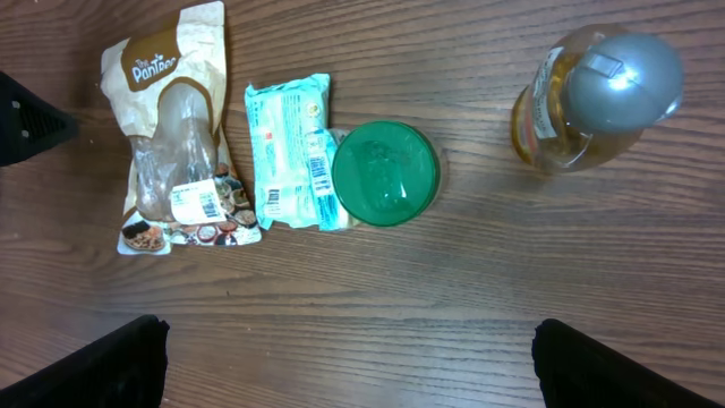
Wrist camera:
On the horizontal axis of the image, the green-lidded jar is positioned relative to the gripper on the right.
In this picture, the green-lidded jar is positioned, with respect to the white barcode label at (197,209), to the right.
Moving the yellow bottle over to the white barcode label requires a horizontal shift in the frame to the left.
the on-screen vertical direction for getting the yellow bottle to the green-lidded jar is down
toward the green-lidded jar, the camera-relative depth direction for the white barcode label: closer
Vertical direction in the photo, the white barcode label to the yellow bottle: up.
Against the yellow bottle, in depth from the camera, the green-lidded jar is farther.
